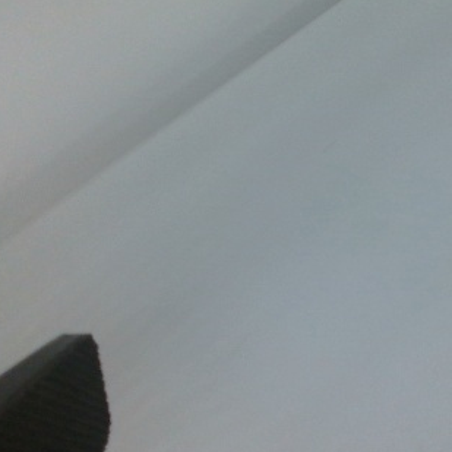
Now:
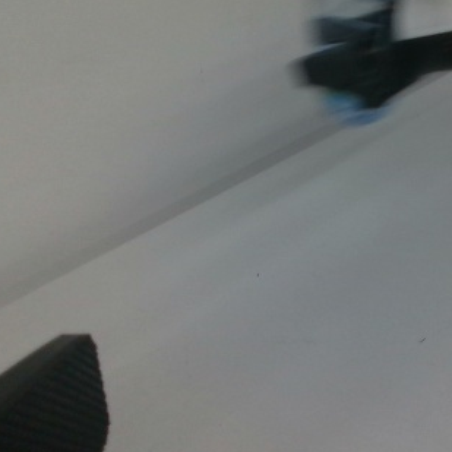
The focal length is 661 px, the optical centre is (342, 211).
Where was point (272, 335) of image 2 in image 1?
[350, 216]
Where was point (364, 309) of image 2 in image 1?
[440, 186]
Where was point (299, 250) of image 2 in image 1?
[368, 120]
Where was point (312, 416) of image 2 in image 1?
[395, 299]
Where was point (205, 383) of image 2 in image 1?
[290, 266]
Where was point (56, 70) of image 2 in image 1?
out of view
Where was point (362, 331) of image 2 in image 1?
[439, 210]
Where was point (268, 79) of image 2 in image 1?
out of view
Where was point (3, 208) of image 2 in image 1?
[67, 89]
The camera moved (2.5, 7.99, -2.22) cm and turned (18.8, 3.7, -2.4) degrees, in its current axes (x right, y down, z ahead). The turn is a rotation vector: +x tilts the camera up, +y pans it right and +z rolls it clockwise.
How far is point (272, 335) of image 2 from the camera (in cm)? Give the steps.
Match in image 1: (350, 216)
Lens distortion: small
Corrected for the turn = (350, 216) rotated by (-18.8, -3.7, 2.4) degrees = (301, 441)
Disparity in y = 441 - 335 = 106 px
Pixels from centre = 441 - 211 = 230 px
Depth = (focal length × move down - pixels from centre × move ahead) / disparity = (661 × 7.99 - 230 × (-2.22)) / 106 = (5281.39 - (-510.6)) / 106 = 5791.99 / 106 = 54.6 cm
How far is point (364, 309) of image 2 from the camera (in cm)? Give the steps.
Match in image 1: (440, 186)
Lens distortion: small
Corrected for the turn = (440, 186) rotated by (-18.8, -3.7, 2.4) degrees = (396, 411)
Disparity in y = 411 - 309 = 102 px
Pixels from centre = 411 - 211 = 200 px
Depth = (focal length × move down - pixels from centre × move ahead) / disparity = (661 × 7.99 - 200 × (-2.22)) / 102 = (5281.39 - (-444)) / 102 = 5725.39 / 102 = 56.1 cm
